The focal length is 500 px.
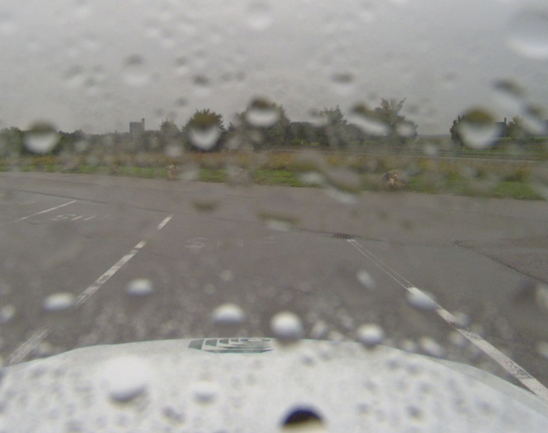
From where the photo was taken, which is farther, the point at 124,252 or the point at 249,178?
the point at 249,178

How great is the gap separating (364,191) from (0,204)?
10.9 metres

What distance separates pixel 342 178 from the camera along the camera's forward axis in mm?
18475

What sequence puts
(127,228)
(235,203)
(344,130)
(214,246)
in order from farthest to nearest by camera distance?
(344,130)
(235,203)
(127,228)
(214,246)

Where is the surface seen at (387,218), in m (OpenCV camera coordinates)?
(2.30, 0.01, 10.74)

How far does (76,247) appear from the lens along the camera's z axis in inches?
317

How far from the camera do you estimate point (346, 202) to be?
43.4 feet

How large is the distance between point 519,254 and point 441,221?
9.68ft

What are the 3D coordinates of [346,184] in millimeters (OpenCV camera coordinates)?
(2393, -1099, 17189)

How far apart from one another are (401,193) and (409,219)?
4.75m

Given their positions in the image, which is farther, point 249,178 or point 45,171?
point 45,171

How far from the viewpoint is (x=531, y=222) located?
32.3 ft

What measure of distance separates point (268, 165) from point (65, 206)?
36.2ft

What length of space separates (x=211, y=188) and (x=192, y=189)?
2.43 feet

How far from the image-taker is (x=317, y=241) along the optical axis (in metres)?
8.51

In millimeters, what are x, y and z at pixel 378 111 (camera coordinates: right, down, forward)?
(13514, -13751, 66043)

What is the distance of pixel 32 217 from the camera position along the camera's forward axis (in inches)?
458

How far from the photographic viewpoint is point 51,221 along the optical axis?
433 inches

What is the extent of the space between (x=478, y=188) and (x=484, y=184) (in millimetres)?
590

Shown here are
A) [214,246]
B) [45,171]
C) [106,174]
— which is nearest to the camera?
[214,246]

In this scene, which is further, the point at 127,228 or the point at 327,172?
the point at 327,172

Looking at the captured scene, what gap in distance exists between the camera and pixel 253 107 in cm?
5627

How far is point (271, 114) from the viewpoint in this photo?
56.0 meters
